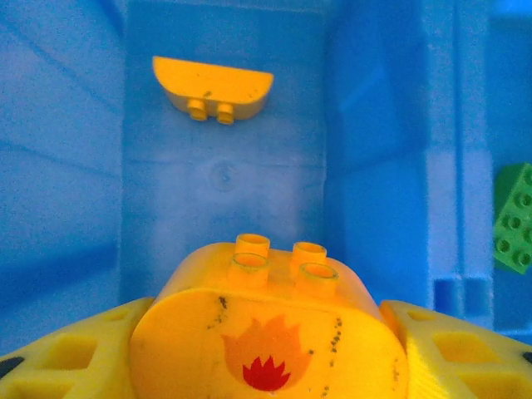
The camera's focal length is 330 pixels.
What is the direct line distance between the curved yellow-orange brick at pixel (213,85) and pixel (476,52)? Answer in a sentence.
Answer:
The 3D distance between the curved yellow-orange brick at pixel (213,85) and pixel (476,52) comes to 11.8 cm.
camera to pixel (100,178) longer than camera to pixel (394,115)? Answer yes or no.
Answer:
yes
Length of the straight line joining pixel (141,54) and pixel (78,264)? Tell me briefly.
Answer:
Between pixel (141,54) and pixel (78,264), the distance is 12.9 cm.
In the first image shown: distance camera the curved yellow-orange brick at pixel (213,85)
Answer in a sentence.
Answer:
The curved yellow-orange brick at pixel (213,85) appears at a camera distance of 17.2 cm.
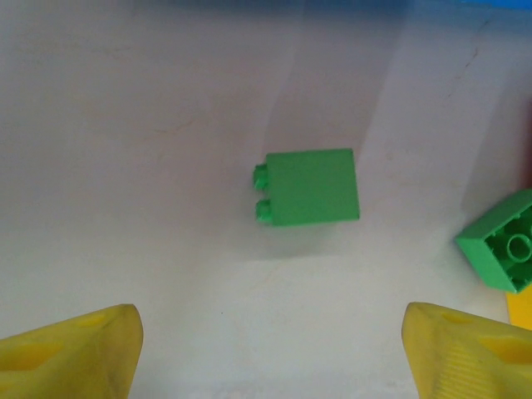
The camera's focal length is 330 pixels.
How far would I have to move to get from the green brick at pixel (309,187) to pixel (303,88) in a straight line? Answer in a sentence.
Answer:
The real-world distance between the green brick at pixel (309,187) and pixel (303,88) is approximately 6.5 cm.
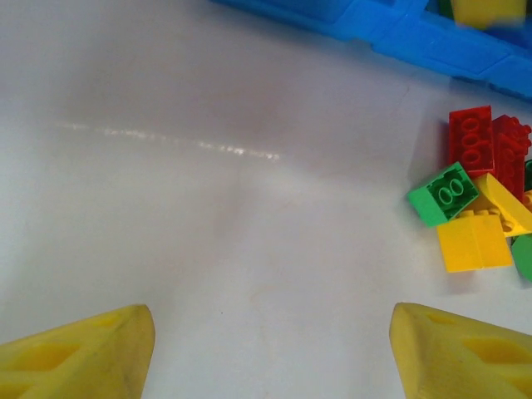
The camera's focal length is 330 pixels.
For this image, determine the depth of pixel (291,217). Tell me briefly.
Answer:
Pixel (291,217) appears at a camera distance of 22.1 cm.
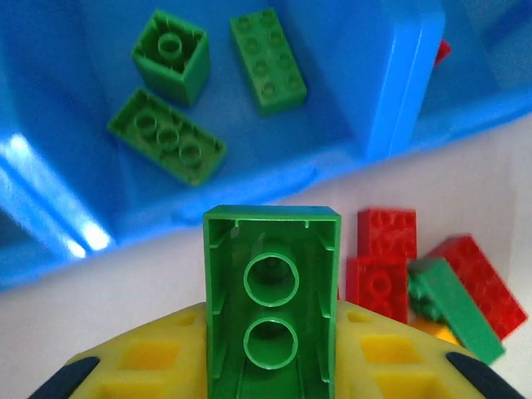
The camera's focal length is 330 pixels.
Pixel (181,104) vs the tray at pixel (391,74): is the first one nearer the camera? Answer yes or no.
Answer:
no
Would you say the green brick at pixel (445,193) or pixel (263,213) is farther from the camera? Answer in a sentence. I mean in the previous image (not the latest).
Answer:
Between the green brick at pixel (445,193) and pixel (263,213), the one lying at greater depth is the green brick at pixel (445,193).
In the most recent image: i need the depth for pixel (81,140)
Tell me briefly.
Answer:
Pixel (81,140) is at a depth of 14.7 cm.
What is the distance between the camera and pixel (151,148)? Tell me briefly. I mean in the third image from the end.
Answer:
The image puts pixel (151,148) at a depth of 16.5 cm.
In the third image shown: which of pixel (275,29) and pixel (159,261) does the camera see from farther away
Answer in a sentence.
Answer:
Checking pixel (275,29) against pixel (159,261), the farther from the camera turns out to be pixel (275,29).
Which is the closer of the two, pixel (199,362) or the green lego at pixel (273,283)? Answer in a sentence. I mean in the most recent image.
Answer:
Measured from the camera, the closer of pixel (199,362) and the green lego at pixel (273,283) is pixel (199,362).
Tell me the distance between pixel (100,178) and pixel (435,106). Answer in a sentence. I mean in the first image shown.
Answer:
Measured point to point, pixel (100,178) and pixel (435,106) are 15.4 cm apart.
